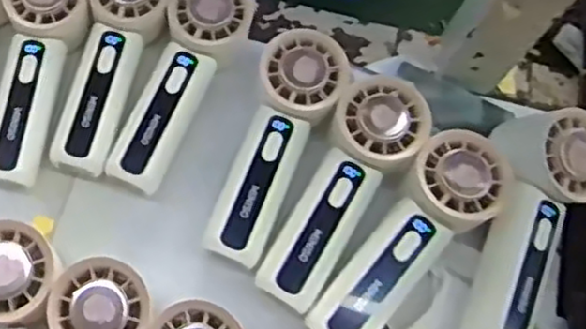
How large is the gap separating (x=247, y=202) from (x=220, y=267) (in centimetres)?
4.9

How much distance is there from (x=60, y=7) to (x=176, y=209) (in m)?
0.159

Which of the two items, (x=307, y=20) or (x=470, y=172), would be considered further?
(x=307, y=20)

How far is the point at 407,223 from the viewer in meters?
0.470

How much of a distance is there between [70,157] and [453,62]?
28.1 centimetres

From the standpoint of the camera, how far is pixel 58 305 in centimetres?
39.5

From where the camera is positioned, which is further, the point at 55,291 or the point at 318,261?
the point at 318,261

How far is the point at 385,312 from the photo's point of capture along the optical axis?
458 millimetres

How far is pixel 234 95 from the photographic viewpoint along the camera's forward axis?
495 mm

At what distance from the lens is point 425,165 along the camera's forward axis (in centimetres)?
47.5

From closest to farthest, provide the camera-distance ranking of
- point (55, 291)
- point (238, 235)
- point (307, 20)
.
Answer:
point (55, 291)
point (238, 235)
point (307, 20)

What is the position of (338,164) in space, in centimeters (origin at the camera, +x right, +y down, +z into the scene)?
(2.8, -0.1, 47.5)

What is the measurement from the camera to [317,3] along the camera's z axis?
0.580 m

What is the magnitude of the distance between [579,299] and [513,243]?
5.6 centimetres

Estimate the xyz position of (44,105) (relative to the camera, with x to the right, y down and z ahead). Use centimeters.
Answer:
(-16.5, -3.9, 45.7)

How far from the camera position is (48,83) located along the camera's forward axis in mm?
461

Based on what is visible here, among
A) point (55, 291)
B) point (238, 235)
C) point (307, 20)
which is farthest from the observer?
point (307, 20)

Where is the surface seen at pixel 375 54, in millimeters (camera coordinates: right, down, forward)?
(60, -83, 555)

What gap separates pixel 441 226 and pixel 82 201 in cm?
23.0

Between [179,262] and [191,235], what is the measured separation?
2.0 centimetres

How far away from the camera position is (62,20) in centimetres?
46.2

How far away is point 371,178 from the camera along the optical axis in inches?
18.94
